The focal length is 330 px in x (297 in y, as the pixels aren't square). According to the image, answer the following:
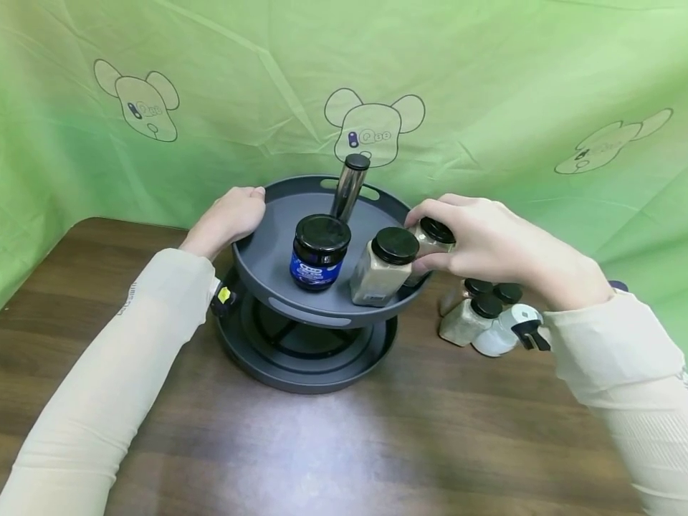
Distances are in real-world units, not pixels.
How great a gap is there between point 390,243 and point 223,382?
1.140 feet

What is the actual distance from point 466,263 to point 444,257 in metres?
0.03

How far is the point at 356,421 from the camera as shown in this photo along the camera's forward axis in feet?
1.57

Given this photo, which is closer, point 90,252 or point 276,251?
point 276,251

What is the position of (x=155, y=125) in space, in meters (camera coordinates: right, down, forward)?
(-0.274, -0.216, 0.453)

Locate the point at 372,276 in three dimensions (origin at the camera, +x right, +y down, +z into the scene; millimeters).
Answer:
(28, 21, 340)

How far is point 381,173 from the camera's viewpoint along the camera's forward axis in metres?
0.50

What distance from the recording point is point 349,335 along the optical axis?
1.856 feet

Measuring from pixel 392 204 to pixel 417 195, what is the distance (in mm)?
45

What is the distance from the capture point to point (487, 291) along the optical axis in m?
0.57

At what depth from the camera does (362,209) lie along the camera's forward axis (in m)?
0.48

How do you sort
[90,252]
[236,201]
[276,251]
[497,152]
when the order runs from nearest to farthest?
[236,201] < [276,251] < [497,152] < [90,252]

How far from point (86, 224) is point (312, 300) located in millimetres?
538

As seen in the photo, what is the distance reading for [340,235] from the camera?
0.33 meters

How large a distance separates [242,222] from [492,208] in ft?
0.80

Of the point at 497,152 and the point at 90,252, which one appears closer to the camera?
the point at 497,152

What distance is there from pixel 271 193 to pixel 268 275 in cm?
15.3

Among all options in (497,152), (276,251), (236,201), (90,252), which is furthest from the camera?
(90,252)

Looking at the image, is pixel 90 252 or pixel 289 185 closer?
pixel 289 185

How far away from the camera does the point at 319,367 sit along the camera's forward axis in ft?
1.68

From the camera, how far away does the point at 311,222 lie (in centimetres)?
33.5

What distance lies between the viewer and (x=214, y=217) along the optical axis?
33.8 cm

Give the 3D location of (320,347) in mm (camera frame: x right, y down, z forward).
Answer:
(-38, 159, 530)
